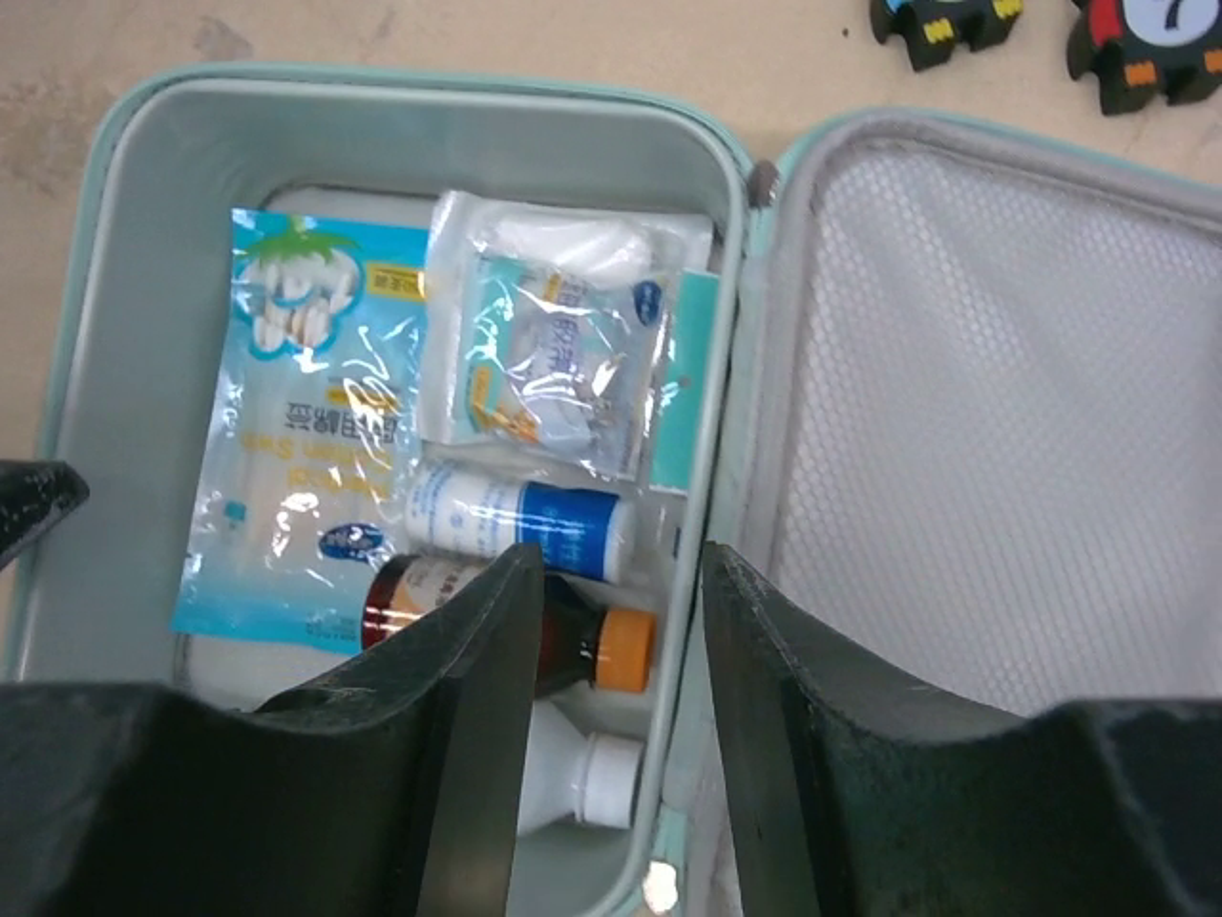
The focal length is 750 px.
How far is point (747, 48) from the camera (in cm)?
30.0
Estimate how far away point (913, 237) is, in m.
0.206
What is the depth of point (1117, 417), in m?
0.219
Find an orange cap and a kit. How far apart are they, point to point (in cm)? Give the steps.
Orange cap: at (625, 639), depth ≈ 25.1 cm
Kit: at (948, 287), depth ≈ 20.9 cm
Offset across the image ≈ 14.0 cm
Depth offset = 25.1 − 20.9 = 4.2 cm
Total distance = √(offset across the image² + depth offset²) = √(14.0² + 4.2²) = 14.6 cm
